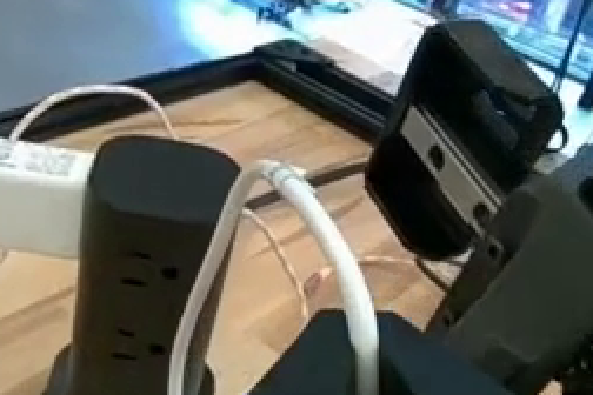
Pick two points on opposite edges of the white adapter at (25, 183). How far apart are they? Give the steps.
Physical size ≈ 4.5 cm
Edge pixels: (15, 251), (32, 144)
Size in pixels = √((32 − 15)² + (251 − 144)²) = 108 px
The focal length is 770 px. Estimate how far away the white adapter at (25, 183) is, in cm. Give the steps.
Depth = focal length × physical size / size in pixels = 770 × 4.5 / 108 = 32.1 cm
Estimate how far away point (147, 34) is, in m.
2.944
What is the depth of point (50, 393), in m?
0.375
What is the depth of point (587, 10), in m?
3.065
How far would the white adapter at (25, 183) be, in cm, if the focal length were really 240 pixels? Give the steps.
Depth = focal length × physical size / size in pixels = 240 × 4.5 / 108 = 10.0 cm
